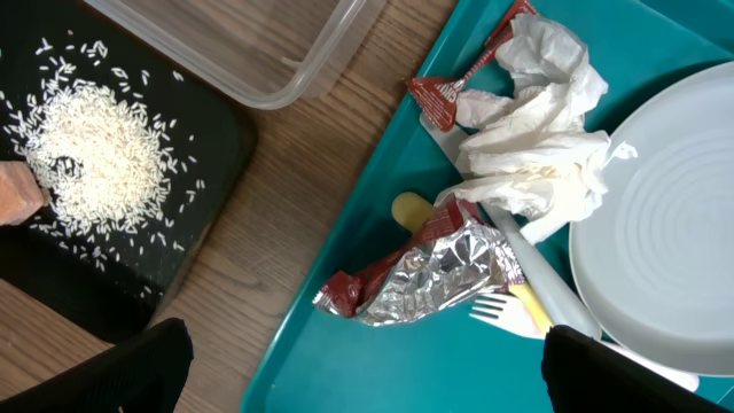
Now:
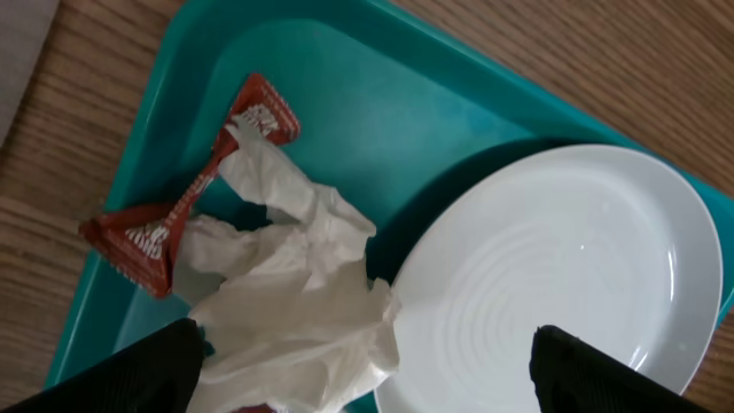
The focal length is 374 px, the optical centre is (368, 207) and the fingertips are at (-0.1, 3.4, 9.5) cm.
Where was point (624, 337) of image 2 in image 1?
out of view
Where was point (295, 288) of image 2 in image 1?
[545, 122]
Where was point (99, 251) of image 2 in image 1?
[413, 96]
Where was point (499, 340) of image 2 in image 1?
[675, 232]
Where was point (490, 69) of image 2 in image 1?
out of view
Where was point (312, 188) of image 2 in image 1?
[580, 45]
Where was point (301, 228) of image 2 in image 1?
[557, 82]
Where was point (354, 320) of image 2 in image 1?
[588, 140]
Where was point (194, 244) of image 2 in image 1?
[464, 106]
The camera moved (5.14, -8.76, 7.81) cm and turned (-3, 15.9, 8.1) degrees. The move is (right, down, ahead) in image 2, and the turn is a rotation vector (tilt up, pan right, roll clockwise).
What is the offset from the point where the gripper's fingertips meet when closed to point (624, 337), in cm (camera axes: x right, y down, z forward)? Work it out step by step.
Match in image 1: out of view, so can't triangulate
Depth ~ 21.0 cm
Right of the camera ~ 14.6 cm
Down from the camera ~ 7.4 cm
Offset = (right, down, depth) - fingertips = (14.6, 7.4, 21.0) - (-0.1, 3.4, 9.5) = (14.7, 4.0, 11.5) cm
Between the fingers? no
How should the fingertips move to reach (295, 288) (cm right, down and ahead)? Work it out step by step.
Match in image 1: (545, 122)
Lens distortion: small
With the camera's turn undone = (545, 122) rotated by (3, -15.9, -8.1) degrees = (418, 93)
Disparity in y = 93 - 288 = -195 px
Pixels from centre = 93 - 207 = -114 px
Depth = (focal length * move down - pixels from centre * move ahead) / disparity = (374 * (-8.76) - (-114) * 7.81) / (-195) = (-3276.24 - (-890.34)) / (-195) = -2385.9 / (-195) = 12.2 cm
Right of the camera = (x - centre x) * depth / focal length = (295 - 368) * 12.2 / 374 = -2.4 cm
Down from the camera = (y - centre y) * depth / focal length = (288 - 207) * 12.2 / 374 = 2.6 cm
Offset = (right, down, depth) - fingertips = (-2.4, 2.6, 12.2) - (-0.1, 3.4, 9.5) = (-2.3, -0.8, 2.7) cm
Between the fingers? no
